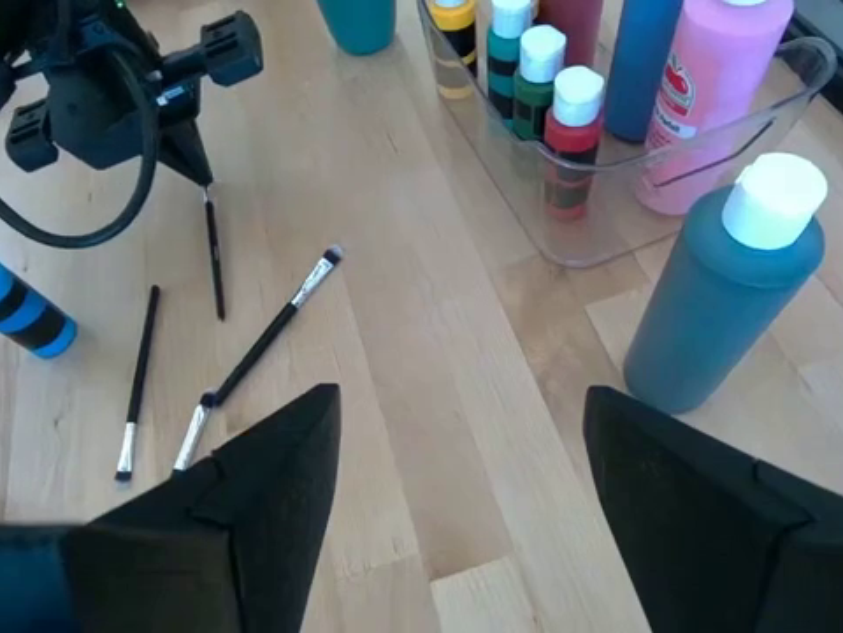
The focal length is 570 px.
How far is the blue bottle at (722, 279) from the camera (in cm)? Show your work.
Physical span ~ 4.8 cm
Edge pixels: (677, 242), (772, 320)
Span in pixels = sqrt((772 - 677)**2 + (320 - 242)**2) = 123 px
Distance = focal length * physical span / span in pixels = 570 * 4.8 / 123 = 22.2 cm
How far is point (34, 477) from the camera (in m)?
0.352
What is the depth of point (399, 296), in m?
0.385
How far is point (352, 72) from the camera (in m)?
0.509
